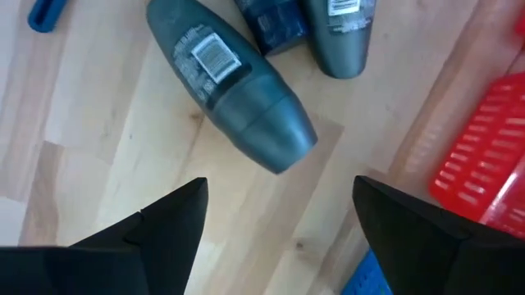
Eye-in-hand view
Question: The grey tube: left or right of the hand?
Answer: left

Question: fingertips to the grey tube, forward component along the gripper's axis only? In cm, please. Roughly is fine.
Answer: about 4 centimeters

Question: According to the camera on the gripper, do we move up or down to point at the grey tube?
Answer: up

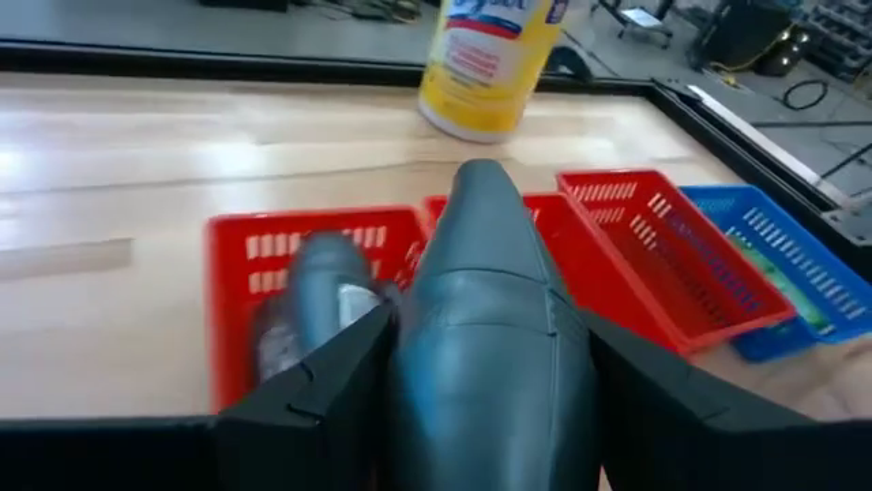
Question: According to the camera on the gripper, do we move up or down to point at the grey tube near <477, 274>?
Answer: up

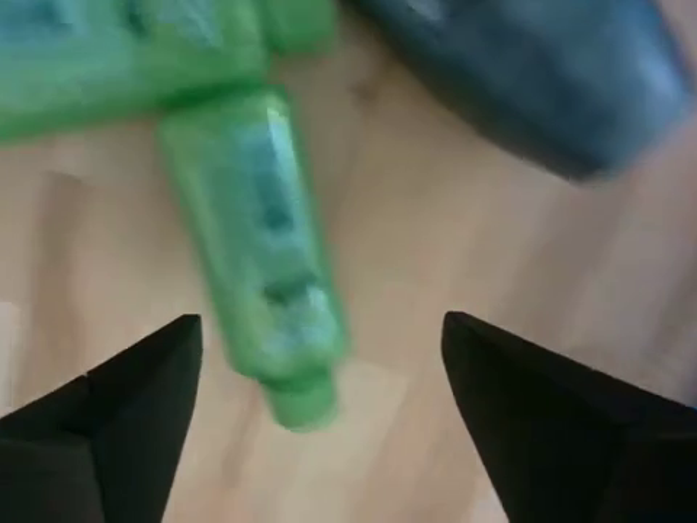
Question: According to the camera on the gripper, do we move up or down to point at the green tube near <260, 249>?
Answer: up

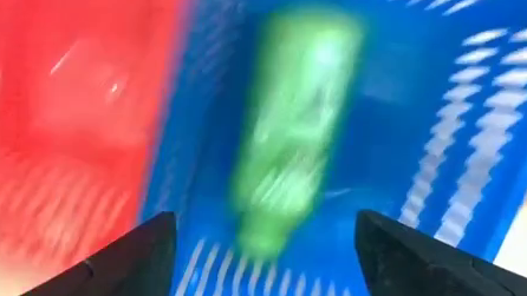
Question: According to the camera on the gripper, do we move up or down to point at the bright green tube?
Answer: up

